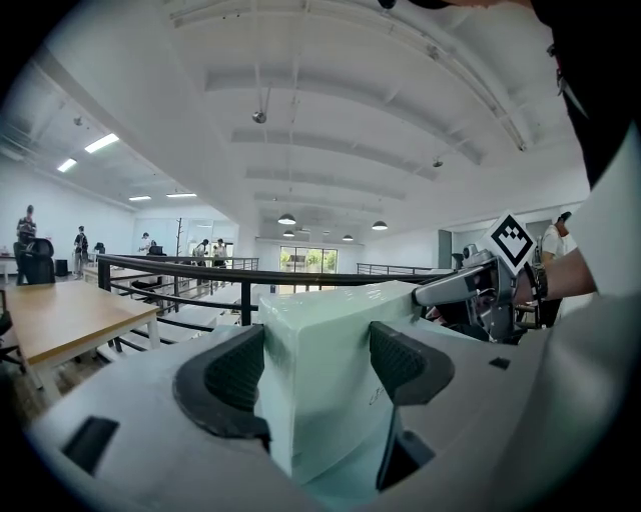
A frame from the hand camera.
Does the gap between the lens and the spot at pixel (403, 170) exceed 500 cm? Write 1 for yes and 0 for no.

0

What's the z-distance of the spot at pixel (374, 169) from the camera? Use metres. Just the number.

3.908

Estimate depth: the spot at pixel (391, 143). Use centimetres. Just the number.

283.7

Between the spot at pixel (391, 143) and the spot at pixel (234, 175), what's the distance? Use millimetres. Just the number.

4103

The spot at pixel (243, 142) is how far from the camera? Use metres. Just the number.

2.865

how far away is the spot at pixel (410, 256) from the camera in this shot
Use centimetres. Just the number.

540.0

